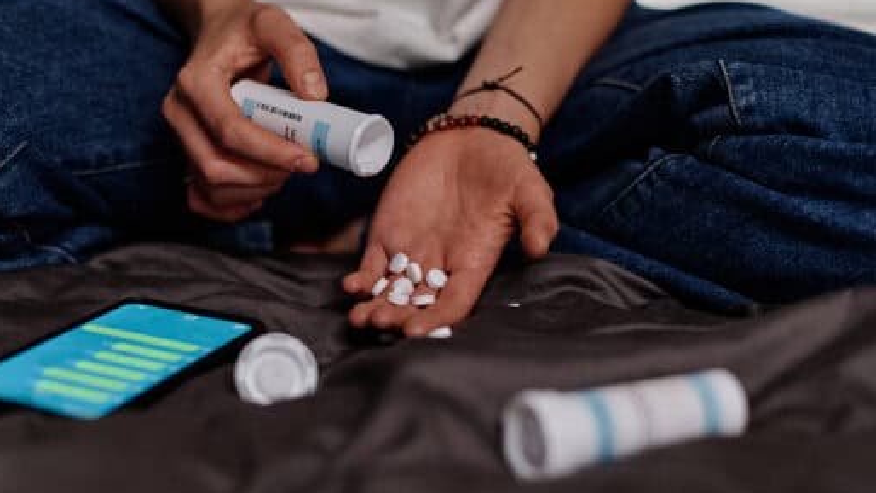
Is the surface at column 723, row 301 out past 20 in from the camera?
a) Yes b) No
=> a) Yes
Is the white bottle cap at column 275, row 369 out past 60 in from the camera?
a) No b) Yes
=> a) No
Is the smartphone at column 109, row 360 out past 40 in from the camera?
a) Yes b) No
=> b) No
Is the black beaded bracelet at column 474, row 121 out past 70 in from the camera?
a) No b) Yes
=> a) No
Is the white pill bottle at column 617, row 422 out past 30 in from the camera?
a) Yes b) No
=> b) No
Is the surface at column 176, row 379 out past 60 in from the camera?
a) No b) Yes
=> a) No
